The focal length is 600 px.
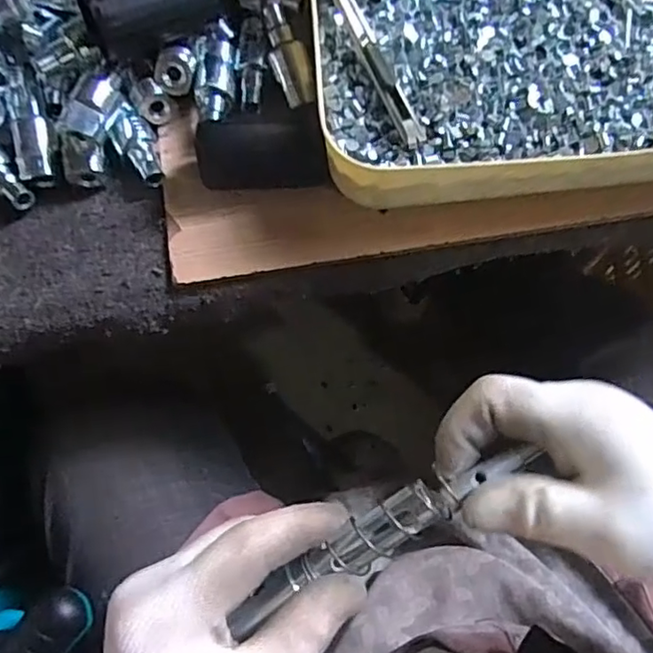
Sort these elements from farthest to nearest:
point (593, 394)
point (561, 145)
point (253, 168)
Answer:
1. point (253, 168)
2. point (561, 145)
3. point (593, 394)

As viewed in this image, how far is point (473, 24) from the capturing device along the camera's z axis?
1.131ft

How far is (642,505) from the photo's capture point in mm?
199

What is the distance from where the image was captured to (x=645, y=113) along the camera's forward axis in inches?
11.72

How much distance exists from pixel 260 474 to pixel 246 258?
1.888 ft

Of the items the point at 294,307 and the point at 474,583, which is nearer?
the point at 474,583

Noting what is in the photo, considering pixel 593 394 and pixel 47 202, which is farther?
pixel 47 202

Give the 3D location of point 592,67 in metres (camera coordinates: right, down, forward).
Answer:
(0.142, -0.136, 0.323)

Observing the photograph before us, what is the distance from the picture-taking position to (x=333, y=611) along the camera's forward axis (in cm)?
22.4

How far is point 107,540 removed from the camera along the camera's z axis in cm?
41.0

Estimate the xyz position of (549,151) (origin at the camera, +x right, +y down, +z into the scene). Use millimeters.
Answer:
(110, -85, 295)

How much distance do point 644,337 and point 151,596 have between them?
42.4 centimetres

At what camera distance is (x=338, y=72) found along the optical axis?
1.062ft

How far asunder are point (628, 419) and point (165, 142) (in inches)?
11.11

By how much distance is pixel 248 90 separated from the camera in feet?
1.139

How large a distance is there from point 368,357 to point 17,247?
63.6 centimetres

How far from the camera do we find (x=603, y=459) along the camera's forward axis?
209 mm

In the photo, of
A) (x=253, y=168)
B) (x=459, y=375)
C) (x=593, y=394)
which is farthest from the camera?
(x=459, y=375)

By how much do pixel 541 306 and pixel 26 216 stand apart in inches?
24.98

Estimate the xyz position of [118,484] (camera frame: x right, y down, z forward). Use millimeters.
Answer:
(-144, 112, 423)

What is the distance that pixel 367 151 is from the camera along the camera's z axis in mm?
302

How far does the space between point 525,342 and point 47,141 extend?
2.081 ft

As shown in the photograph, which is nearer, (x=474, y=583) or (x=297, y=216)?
(x=297, y=216)
